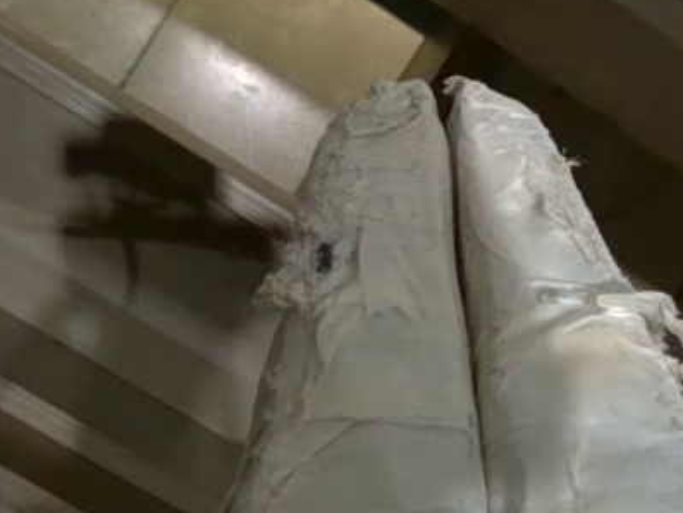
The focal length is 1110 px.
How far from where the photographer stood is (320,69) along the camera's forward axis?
40.05 inches

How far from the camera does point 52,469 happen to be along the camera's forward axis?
0.648 m

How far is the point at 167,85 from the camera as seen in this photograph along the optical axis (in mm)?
999

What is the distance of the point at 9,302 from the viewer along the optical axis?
767mm

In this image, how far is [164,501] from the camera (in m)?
0.704

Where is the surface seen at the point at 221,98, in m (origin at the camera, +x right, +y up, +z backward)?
(-0.107, 0.143, -0.996)

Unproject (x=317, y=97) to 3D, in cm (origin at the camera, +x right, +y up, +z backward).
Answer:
(-2.1, 14.8, -101.5)

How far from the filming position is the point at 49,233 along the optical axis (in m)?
0.758

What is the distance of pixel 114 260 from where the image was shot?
766 mm

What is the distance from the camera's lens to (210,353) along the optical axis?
786 mm

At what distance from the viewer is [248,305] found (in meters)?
0.785
